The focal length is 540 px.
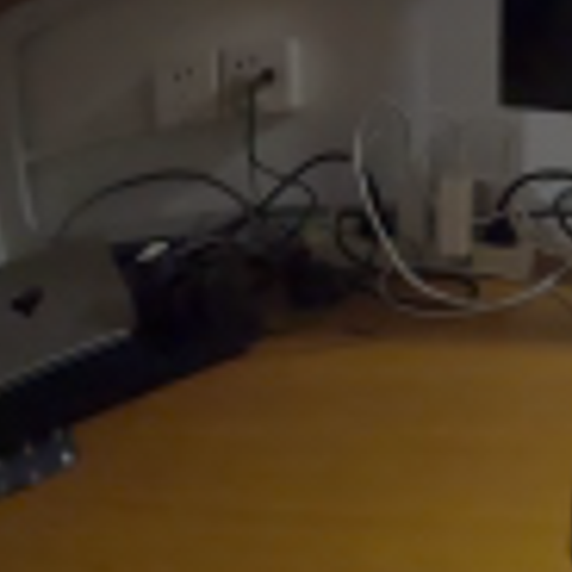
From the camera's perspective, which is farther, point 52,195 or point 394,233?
point 52,195

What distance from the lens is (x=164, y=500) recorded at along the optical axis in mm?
283

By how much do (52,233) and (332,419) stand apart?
2.016ft

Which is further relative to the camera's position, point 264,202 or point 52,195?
point 52,195

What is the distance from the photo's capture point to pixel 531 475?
25.6 cm

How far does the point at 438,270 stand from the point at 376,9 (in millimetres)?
317

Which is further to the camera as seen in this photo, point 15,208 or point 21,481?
point 15,208

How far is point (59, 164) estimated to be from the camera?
0.730 m

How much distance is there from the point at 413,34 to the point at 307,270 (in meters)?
0.298

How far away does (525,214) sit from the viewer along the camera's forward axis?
0.536 meters

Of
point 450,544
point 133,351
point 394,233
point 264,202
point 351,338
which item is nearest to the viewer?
point 450,544

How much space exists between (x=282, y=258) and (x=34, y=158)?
446 millimetres

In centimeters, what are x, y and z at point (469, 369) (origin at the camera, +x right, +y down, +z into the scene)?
(12.8, 5.7, 36.4)

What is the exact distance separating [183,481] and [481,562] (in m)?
0.172

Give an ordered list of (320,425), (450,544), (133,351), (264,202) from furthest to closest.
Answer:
(264,202), (133,351), (320,425), (450,544)

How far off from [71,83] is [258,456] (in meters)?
0.621

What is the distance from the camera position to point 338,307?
0.486 meters

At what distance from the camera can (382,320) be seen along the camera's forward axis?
1.486 feet

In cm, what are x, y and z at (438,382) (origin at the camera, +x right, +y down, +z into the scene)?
(10.2, 6.4, 35.3)

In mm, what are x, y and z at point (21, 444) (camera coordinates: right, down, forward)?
(-195, 96, 346)

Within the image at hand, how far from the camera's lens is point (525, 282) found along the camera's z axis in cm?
50.1

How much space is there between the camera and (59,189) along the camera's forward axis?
744 millimetres

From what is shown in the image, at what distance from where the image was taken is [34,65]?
68.2 centimetres
